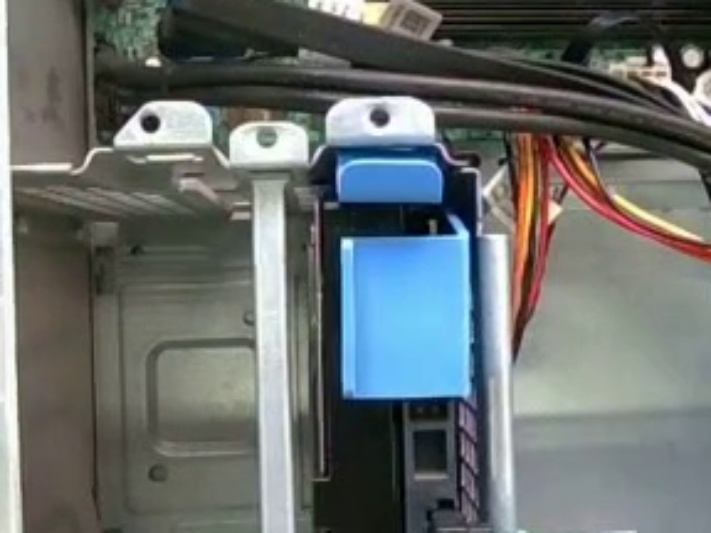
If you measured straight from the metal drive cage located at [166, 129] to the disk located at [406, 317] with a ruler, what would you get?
48 millimetres.

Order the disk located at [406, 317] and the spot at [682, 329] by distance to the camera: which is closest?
The disk located at [406, 317].

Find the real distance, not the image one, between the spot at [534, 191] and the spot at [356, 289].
99 millimetres.

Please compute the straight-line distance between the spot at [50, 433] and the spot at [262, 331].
114 millimetres.

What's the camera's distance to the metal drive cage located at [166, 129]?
154 millimetres.

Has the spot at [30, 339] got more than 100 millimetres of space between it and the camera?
Yes.

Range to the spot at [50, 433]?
250 millimetres.

